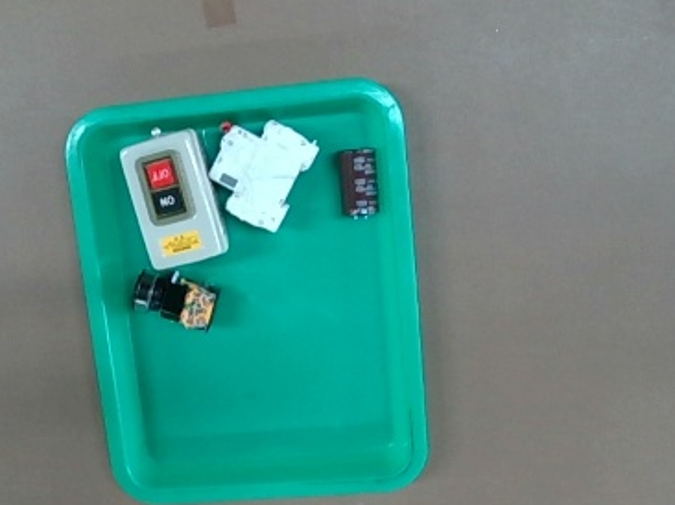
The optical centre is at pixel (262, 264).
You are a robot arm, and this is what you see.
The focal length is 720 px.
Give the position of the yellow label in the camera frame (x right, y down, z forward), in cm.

[-5.8, -1.7, 54.3]

